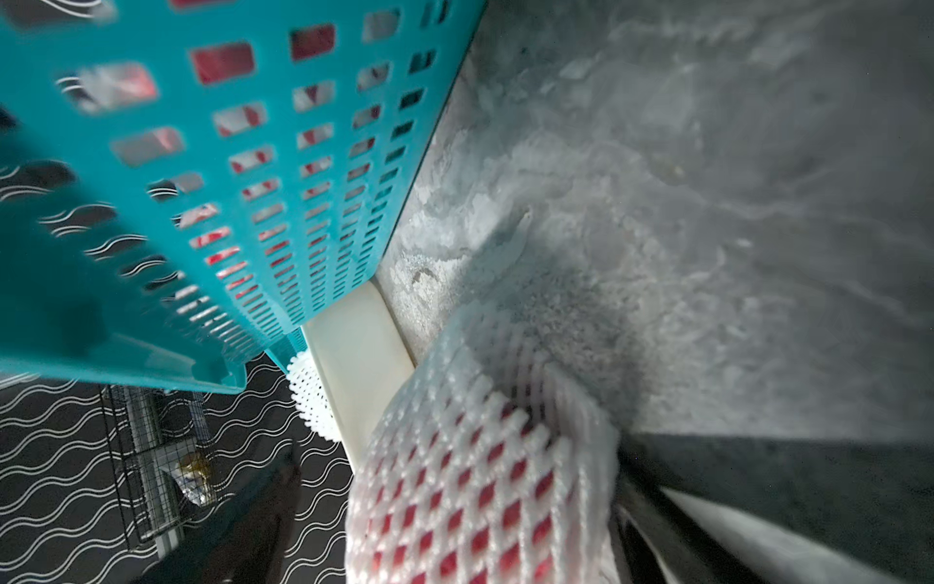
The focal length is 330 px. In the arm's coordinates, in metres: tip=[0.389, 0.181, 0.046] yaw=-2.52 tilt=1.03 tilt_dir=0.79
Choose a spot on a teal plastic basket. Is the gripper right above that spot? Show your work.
Teal plastic basket: at (215, 136)
Spot straight below the gripper: (455, 472)
Error right in the picture ≈ -0.035 m
Error up in the picture ≈ 0.082 m
Picture right, in the arm's axes = (cos(yaw), sin(yaw)) = (cos(-2.52), sin(-2.52)) = (-0.813, -0.582)
Picture up, in the arm's axes = (-sin(yaw), cos(yaw)) = (0.582, -0.813)
Move = error right × picture right + error up × picture up = -0.035 × (-0.813, -0.582) + 0.082 × (0.582, -0.813) = (0.076, -0.046) m
New position = tip + move = (0.389, 0.181) + (0.076, -0.046) = (0.465, 0.135) m
Distance to move = √(0.076² + (-0.046)²) = 0.089 m
Lined up (within 0.02 m)? 0.089 ≥ 0.02, so no
